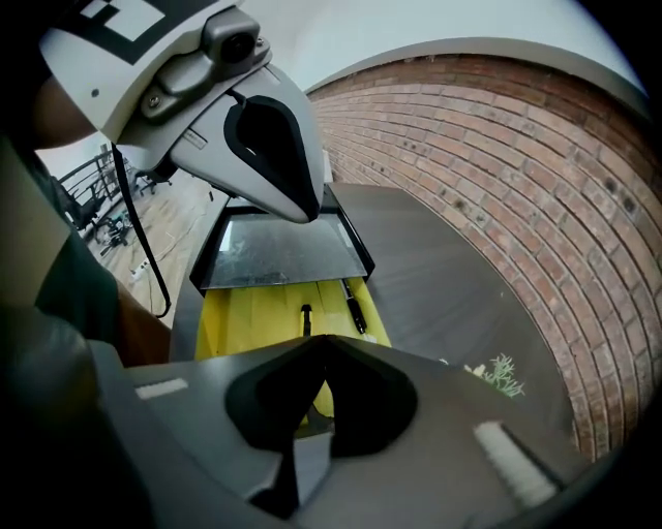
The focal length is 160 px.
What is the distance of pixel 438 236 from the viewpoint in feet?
1.45

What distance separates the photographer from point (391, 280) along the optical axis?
0.28 meters

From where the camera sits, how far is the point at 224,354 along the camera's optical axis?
0.15 metres

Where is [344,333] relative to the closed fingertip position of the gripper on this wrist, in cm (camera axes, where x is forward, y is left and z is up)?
(8.5, -2.7, -4.2)

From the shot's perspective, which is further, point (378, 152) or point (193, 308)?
point (378, 152)

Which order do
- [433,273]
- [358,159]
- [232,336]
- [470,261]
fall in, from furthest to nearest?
[358,159], [470,261], [433,273], [232,336]

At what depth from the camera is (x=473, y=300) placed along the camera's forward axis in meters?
0.27

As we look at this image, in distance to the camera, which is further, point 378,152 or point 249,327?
point 378,152

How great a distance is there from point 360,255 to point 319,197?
0.11m

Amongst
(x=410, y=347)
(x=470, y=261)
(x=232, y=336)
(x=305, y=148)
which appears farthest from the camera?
(x=470, y=261)

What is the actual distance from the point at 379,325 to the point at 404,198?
63.3 centimetres

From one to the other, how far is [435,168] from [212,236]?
79.0cm

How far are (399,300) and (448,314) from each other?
105 millimetres

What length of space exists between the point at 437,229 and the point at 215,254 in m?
0.60

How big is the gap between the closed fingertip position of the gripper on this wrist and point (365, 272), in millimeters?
109

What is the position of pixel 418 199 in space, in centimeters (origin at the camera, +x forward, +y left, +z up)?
(65.4, -41.9, 28.5)

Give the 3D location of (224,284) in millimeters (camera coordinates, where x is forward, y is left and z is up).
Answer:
(151, 113, -27)

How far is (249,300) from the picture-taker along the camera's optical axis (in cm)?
20.2

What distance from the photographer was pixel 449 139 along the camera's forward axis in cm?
43.8

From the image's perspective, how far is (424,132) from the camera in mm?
525

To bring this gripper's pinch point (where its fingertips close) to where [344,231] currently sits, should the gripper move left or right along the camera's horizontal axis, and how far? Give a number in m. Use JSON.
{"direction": "right", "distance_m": 0.032}

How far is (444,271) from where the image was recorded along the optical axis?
324 millimetres

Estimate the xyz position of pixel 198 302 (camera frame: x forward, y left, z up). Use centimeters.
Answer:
(18.5, 19.1, -6.1)

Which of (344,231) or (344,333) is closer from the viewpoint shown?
(344,333)

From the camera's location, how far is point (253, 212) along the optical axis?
245 mm

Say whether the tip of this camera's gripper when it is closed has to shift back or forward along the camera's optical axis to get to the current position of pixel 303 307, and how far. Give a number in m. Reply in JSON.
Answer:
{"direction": "forward", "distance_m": 0.099}

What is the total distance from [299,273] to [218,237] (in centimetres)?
13.4
